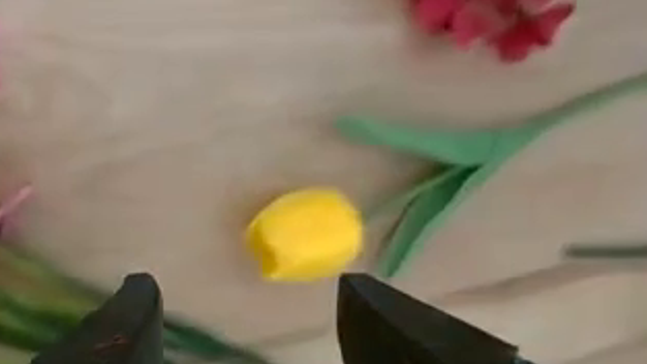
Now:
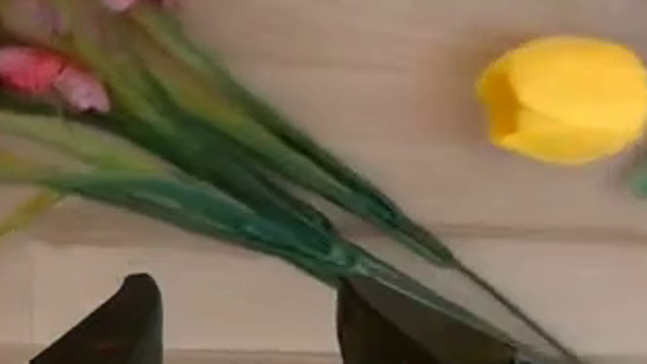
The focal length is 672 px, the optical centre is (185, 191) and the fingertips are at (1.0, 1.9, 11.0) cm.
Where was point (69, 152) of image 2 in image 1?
out of view
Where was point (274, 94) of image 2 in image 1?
[101, 278]
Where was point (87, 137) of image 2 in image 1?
out of view
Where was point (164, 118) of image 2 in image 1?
[22, 321]
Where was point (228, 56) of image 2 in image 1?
[59, 259]
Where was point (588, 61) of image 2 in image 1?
[311, 211]
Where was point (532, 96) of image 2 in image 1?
[281, 245]
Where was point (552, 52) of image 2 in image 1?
[286, 211]
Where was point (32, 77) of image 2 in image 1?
out of view
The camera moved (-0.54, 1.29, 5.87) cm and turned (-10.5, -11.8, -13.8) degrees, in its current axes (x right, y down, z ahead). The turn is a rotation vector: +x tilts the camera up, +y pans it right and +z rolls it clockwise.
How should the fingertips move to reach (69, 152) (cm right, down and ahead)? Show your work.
Same point in image 1: out of view, so can't triangulate
Depth: about 19.5 cm
Right of the camera = (x - centre x) * depth / focal length = (69 - 185) * 19.5 / 672 = -3.4 cm
Down from the camera = (y - centre y) * depth / focal length = (152 - 191) * 19.5 / 672 = -1.1 cm
Offset = (right, down, depth) - fingertips = (-3.4, -1.1, 19.5) - (1.0, 1.9, 11.0) = (-4.4, -3.0, 8.5) cm
Between the fingers? no
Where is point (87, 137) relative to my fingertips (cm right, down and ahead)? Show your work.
Same point in image 1: out of view, so can't triangulate
Depth: about 19.3 cm
Right of the camera = (x - centre x) * depth / focal length = (87 - 185) * 19.3 / 672 = -2.8 cm
Down from the camera = (y - centre y) * depth / focal length = (137 - 191) * 19.3 / 672 = -1.6 cm
Offset = (right, down, depth) - fingertips = (-2.8, -1.6, 19.3) - (1.0, 1.9, 11.0) = (-3.8, -3.5, 8.3) cm
Between the fingers? no
